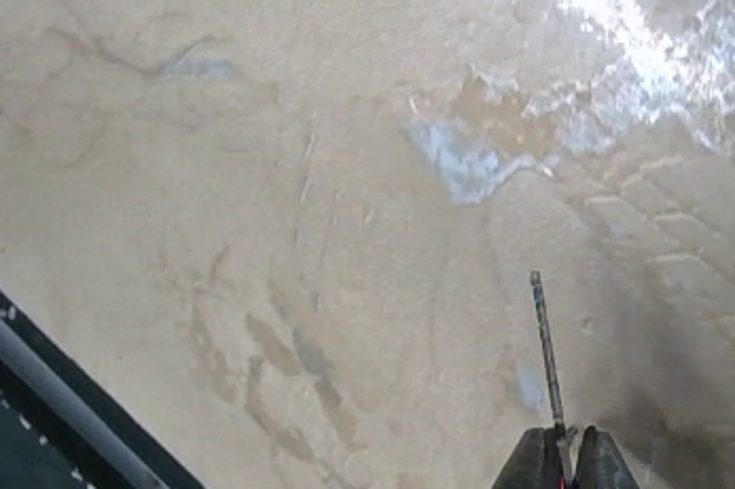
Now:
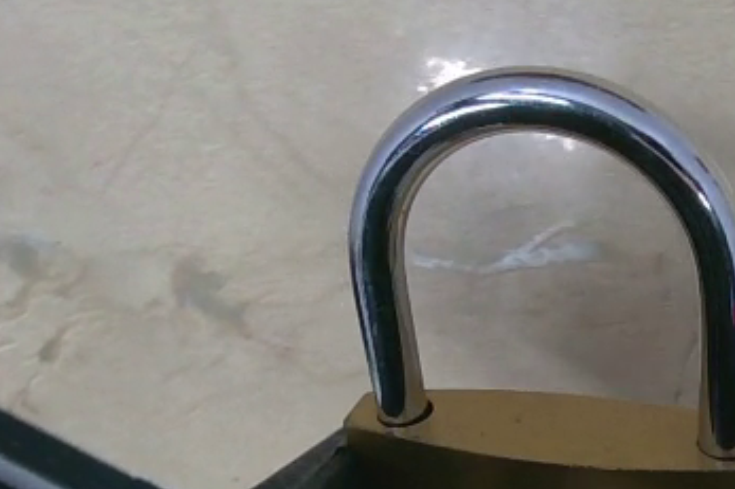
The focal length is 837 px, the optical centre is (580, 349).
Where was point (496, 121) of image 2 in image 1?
moved
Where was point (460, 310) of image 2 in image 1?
[138, 114]
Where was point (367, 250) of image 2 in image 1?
moved
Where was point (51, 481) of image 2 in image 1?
out of view
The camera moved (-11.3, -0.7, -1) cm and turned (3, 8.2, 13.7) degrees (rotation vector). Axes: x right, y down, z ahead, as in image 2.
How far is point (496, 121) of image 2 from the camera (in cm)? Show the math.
Match in image 1: it moved, so can't triangulate
Estimated depth ≈ 9.9 cm
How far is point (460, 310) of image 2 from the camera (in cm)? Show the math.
Match in image 1: (138, 114)
Lens distortion: small
Corrected for the turn = (138, 114) rotated by (-3, -8.2, -13.7) degrees = (-66, 275)
Shift in x = -66 - 460 = -526 px
Pixels from centre = -66 - 580 = -646 px
Depth = (focal length * move right - pixels from centre * move ahead) / shift = (837 * (-11.3) - (-646) * (-1)) / (-526) = (-9458.1 - 646) / (-526) = -10104.1 / (-526) = 19.2 cm
